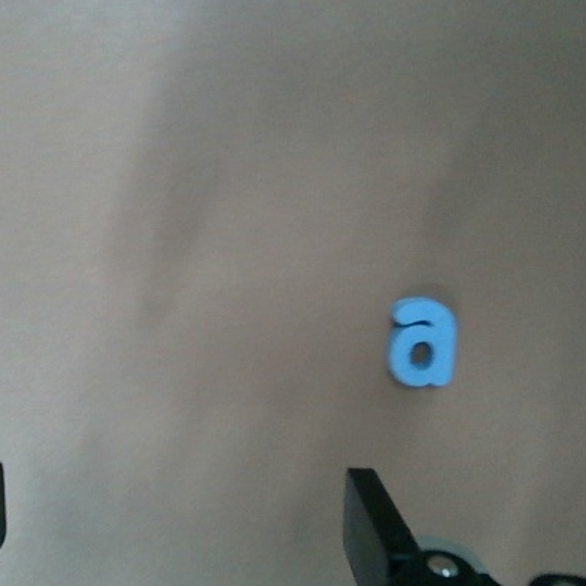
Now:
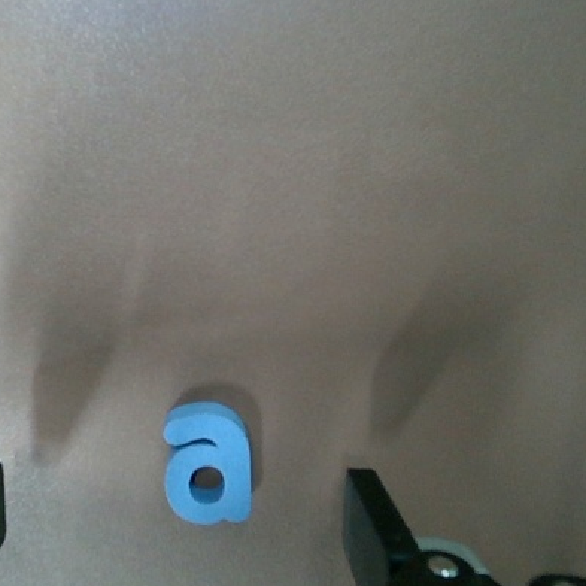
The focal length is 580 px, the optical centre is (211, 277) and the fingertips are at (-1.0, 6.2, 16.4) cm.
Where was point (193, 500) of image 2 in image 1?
[410, 368]
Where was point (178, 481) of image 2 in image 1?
[402, 353]
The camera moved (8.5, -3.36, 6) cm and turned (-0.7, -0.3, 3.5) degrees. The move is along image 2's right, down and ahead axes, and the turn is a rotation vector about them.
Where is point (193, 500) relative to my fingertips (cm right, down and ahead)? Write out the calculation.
In image 1: (410, 368)
Lens distortion: small
Without the rotation = (410, 368) rotated by (0.7, 0.3, -3.5) degrees = (418, 349)
Disparity in x = 418 − 193 = 225 px
Pixels from centre = 418 − 211 = 207 px
Depth = (focal length × move right − pixels from centre × move ahead) / disparity = (580 × 8.5 − 207 × 6) / 225 = (4930 − 1242) / 225 = 3688 / 225 = 16.4 cm
Right of the camera = (x − centre x) × depth / focal length = (193 − 211) × 16.4 / 580 = -0.5 cm
Down from the camera = (y − centre y) × depth / focal length = (500 − 277) × 16.4 / 580 = 6.3 cm
Offset = (right, down, depth) − fingertips = (-0.5, 6.3, 16.4) − (-1.0, 6.2, 16.4) = (0.5, 0.1, 0.0) cm
Would closing now pinch that exact spot? yes
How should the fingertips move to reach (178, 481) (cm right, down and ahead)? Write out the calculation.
In image 1: (402, 353)
Lens distortion: small
Without the rotation = (402, 353) rotated by (0.7, 0.3, -3.5) degrees = (409, 334)
Disparity in x = 409 − 178 = 231 px
Pixels from centre = 409 − 211 = 198 px
Depth = (focal length × move right − pixels from centre × move ahead) / disparity = (580 × 8.5 − 198 × 6) / 231 = (4930 − 1188) / 231 = 3742 / 231 = 16.2 cm
Right of the camera = (x − centre x) × depth / focal length = (178 − 211) × 16.2 / 580 = -0.9 cm
Down from the camera = (y − centre y) × depth / focal length = (481 − 277) × 16.2 / 580 = 5.7 cm
Offset = (right, down, depth) − fingertips = (-0.9, 5.7, 16.2) − (-1.0, 6.2, 16.4) = (0.1, -0.5, -0.2) cm
Would closing now pinch that exact spot? yes
